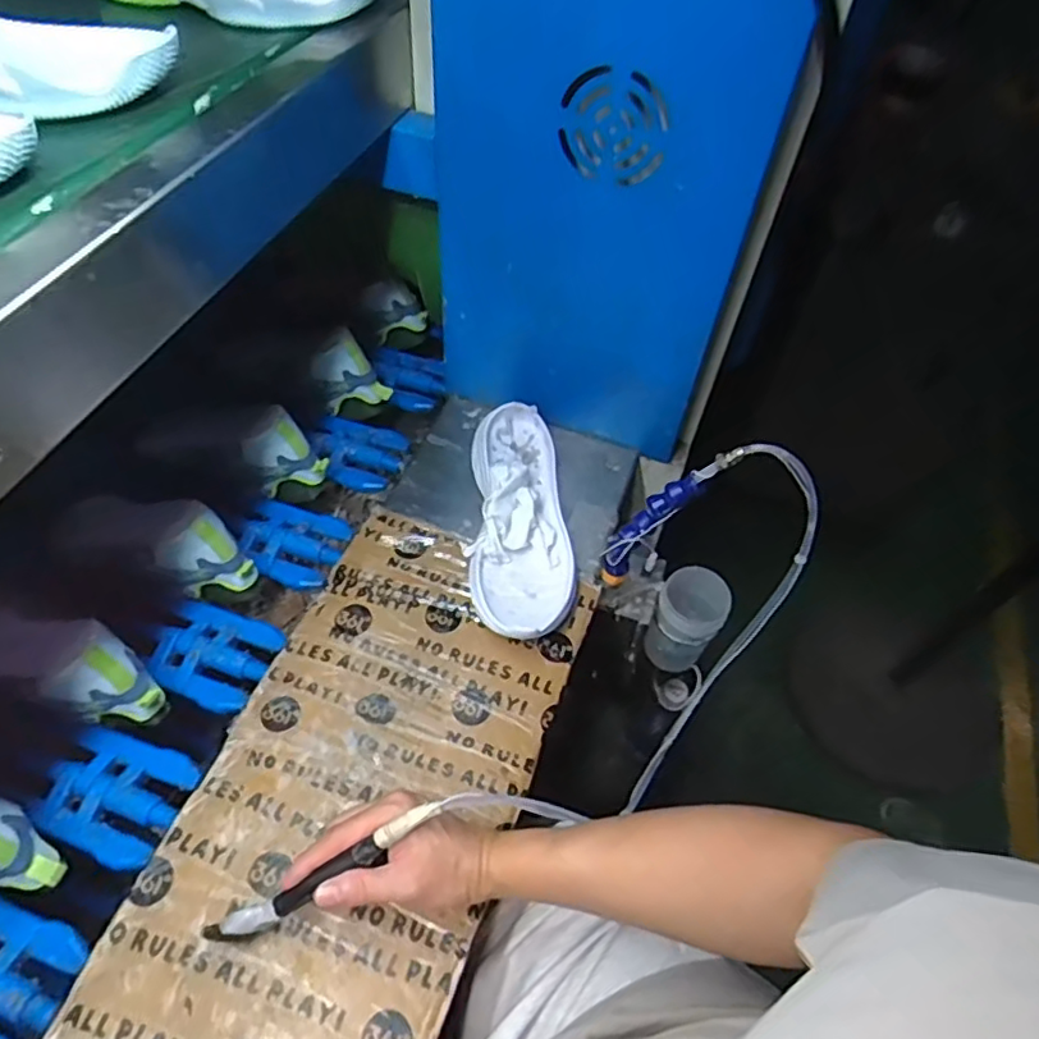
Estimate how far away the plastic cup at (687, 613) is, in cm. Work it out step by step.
Edges: (704, 567), (670, 673)
True size ≈ 12.5 cm
Apparent size = √((704 − 670)² + (673 − 567)²) = 111 px
Focal length ≈ 720 px
Distance = focal length × true size / apparent size = 720 × 12.5 / 111 = 81.1 cm
